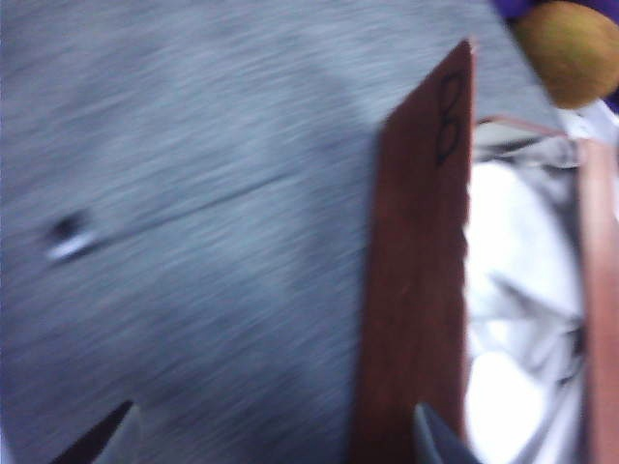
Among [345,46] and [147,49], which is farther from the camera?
[345,46]

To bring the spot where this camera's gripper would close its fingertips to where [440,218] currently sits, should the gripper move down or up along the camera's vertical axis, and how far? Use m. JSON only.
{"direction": "up", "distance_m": 0.042}

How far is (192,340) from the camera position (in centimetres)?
13.4

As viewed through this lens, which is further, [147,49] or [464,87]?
[147,49]

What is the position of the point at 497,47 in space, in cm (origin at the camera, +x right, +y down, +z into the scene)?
(9.6, -9.9, 23.6)

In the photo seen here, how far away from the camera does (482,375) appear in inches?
5.83

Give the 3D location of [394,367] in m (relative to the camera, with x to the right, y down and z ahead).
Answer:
(0.022, 0.039, 0.128)

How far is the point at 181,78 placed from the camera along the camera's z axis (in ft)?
0.520

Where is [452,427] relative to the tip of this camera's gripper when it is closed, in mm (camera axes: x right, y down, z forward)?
(39, 6, 3)

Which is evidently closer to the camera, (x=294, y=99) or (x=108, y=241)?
(x=108, y=241)

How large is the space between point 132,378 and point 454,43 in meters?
0.206

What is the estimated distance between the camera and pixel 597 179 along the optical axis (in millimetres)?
166

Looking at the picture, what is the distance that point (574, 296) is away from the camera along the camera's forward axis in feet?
0.510

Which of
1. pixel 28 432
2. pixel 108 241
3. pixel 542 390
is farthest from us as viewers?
pixel 542 390

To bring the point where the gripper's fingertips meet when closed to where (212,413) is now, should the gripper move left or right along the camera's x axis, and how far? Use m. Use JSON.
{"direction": "left", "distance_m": 0.022}

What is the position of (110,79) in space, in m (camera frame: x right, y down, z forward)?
(-0.070, -0.052, 0.149)

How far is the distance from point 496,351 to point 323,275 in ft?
0.223

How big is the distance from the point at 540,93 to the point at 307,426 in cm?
20.9

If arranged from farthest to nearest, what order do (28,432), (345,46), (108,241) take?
(345,46) → (108,241) → (28,432)

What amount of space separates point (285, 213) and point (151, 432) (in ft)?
0.261

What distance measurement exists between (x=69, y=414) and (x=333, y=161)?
11.8cm

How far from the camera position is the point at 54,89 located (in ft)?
0.463

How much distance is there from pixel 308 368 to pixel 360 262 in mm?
43

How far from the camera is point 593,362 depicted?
14.5cm

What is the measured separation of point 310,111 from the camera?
174 millimetres

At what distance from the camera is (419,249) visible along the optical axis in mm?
130

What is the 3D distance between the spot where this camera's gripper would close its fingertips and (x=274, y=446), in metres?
0.047
